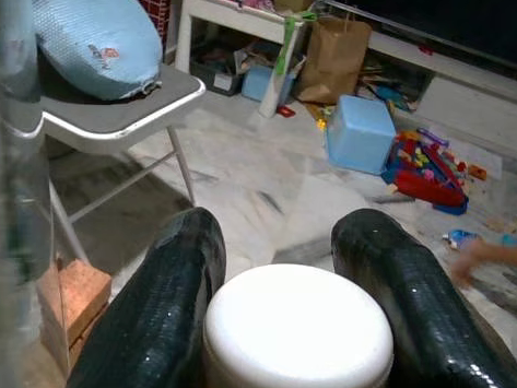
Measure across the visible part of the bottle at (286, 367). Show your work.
Real size: about 2.6 cm
Endpoints: (203, 364), (389, 371)
Size in the image = sqrt((389 - 203)^2 + (371 - 364)^2) = 186 px
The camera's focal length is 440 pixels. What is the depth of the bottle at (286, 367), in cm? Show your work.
Distance = focal length * real size / size in the image = 440 * 2.6 / 186 = 6.2 cm
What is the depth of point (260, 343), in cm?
6.2
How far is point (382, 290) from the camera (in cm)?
7.1
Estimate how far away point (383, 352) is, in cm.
6.2
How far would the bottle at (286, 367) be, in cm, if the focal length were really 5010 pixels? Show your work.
Distance = focal length * real size / size in the image = 5010 * 2.6 / 186 = 70.0 cm
